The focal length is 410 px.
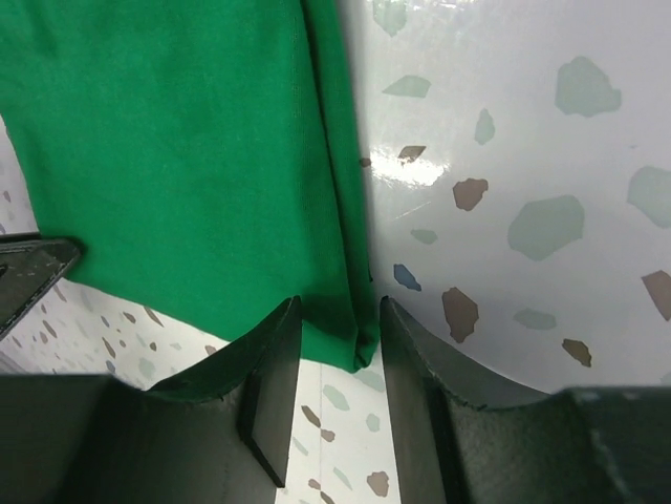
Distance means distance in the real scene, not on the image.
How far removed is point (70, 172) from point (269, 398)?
0.19 meters

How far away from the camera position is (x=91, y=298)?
0.29 meters

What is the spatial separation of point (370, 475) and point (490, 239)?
143mm

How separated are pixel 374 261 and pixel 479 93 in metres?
0.06

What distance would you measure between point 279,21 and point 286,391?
100 mm

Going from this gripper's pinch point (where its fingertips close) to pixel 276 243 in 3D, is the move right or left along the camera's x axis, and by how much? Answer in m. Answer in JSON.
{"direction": "left", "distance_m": 0.023}

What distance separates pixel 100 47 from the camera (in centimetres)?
15.6

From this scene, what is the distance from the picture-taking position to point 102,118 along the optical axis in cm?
17.5

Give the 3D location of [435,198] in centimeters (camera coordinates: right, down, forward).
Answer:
(2.7, -1.8, 12.3)

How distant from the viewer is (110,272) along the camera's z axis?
0.762 feet

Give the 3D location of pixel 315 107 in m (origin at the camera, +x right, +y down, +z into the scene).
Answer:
(-0.008, -0.044, 0.121)

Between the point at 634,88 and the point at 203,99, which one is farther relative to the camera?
the point at 203,99

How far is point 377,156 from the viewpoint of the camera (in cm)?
12.7

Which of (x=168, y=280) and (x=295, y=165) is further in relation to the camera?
(x=168, y=280)

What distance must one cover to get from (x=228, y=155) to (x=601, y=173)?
0.11 metres

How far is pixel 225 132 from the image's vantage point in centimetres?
14.1

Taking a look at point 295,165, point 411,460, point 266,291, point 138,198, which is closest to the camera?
point 411,460

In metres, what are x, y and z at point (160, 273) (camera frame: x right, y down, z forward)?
(-0.090, 0.007, 0.203)

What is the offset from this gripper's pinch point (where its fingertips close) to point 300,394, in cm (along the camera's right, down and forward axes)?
(-2.0, 5.0, 5.6)

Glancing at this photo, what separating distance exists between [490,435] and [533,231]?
3.13 inches

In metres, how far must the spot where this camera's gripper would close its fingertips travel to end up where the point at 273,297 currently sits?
0.03

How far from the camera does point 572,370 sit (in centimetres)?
12.3

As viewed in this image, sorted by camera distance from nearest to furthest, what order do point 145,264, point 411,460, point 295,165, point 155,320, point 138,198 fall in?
point 411,460, point 295,165, point 138,198, point 145,264, point 155,320

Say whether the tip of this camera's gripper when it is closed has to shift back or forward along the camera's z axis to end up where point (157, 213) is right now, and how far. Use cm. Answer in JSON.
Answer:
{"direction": "forward", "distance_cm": 3.4}

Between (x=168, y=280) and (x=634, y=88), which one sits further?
(x=168, y=280)

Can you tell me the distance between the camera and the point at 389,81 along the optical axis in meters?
0.12

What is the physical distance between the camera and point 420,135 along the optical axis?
117 mm
